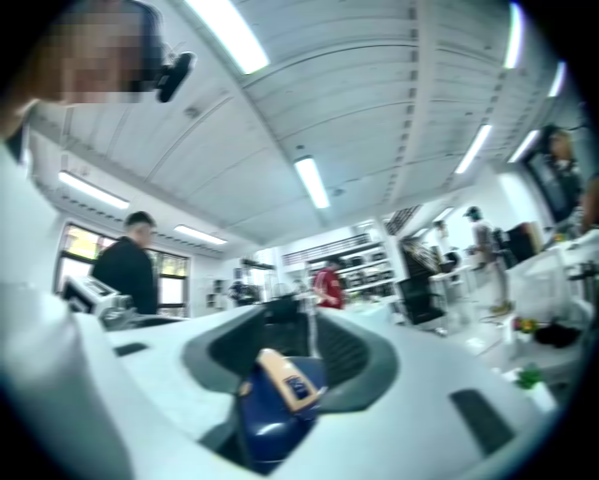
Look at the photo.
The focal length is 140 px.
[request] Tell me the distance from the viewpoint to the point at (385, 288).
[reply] Around 15.5 feet.
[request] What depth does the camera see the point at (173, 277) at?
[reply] Around 11.2 feet.
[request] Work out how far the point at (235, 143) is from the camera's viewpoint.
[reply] Around 4.7 feet.
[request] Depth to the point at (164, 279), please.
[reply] Around 10.3 feet.
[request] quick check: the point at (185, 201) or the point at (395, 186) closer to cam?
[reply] The point at (185, 201).
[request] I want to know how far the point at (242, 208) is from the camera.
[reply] Around 8.9 feet.
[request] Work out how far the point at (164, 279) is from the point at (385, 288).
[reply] Around 24.4 feet.
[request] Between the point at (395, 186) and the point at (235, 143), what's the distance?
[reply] Around 10.1 feet.
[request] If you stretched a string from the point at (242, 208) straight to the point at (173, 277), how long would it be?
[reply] Around 10.3 feet.
